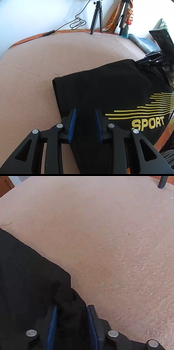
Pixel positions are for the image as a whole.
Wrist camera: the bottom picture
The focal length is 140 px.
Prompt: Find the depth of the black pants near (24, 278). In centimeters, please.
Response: 15 cm

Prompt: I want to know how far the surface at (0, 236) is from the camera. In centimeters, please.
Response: 21 cm

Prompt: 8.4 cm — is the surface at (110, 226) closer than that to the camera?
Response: no

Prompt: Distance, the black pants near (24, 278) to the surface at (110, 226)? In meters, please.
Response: 0.13 m

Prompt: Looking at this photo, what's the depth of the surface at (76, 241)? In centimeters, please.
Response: 18 cm

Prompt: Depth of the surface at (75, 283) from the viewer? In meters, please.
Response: 0.15 m

